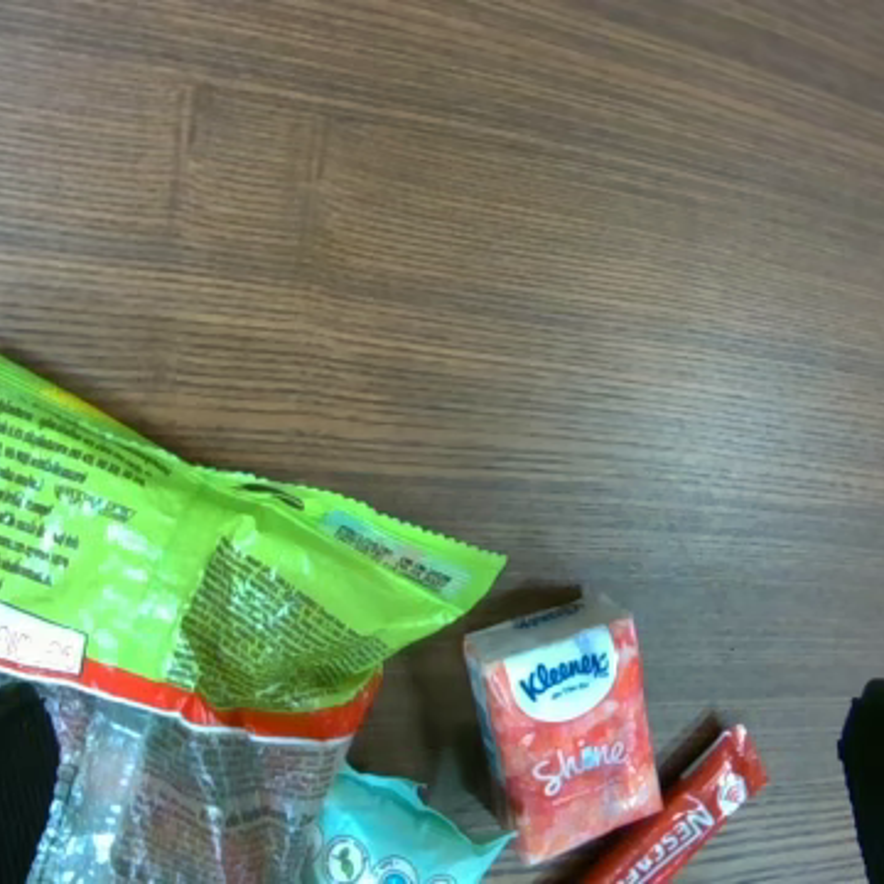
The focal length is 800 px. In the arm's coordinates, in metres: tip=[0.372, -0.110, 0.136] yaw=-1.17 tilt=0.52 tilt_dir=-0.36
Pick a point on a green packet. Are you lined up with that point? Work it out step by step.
Green packet: at (197, 590)
Going straight down, the gripper lands at: (286, 541)
Offset right in the image ~ -0.021 m
Offset up in the image ~ -0.008 m
Image right, in the arm's axes = (cos(yaw), sin(yaw)) = (cos(-1.17), sin(-1.17)) = (0.390, -0.921)
Image up, in the arm's axes = (-sin(yaw), cos(yaw)) = (0.921, 0.390)
Move = offset right * image right + offset up * image up = -0.021 * (0.390, -0.921) + (-0.008) * (0.921, 0.390) = (-0.016, 0.016) m
Target = tip + move = (0.372, -0.110) + (-0.016, 0.016) = (0.356, -0.094) m
Length of the move = sqrt((-0.016)**2 + 0.016**2) = 0.023 m
Lined up (within 0.02 m)? 0.023 >= 0.02, so no
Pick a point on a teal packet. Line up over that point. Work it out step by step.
Teal packet: at (389, 843)
Going straight down, the gripper lands at: (286, 541)
Offset right in the image ~ 0.032 m
Offset up in the image ~ -0.094 m
Image right, in the arm's axes = (cos(yaw), sin(yaw)) = (cos(-1.17), sin(-1.17)) = (0.390, -0.921)
Image up, in the arm's axes = (-sin(yaw), cos(yaw)) = (0.921, 0.390)
Move = offset right * image right + offset up * image up = 0.032 * (0.390, -0.921) + (-0.094) * (0.921, 0.390) = (-0.074, -0.066) m
Target = tip + move = (0.372, -0.110) + (-0.074, -0.066) = (0.298, -0.176) m
Length of the move = sqrt((-0.074)**2 + (-0.066)**2) = 0.099 m
Lined up to begin with (within 0.02 m)? 0.099 >= 0.02, so no
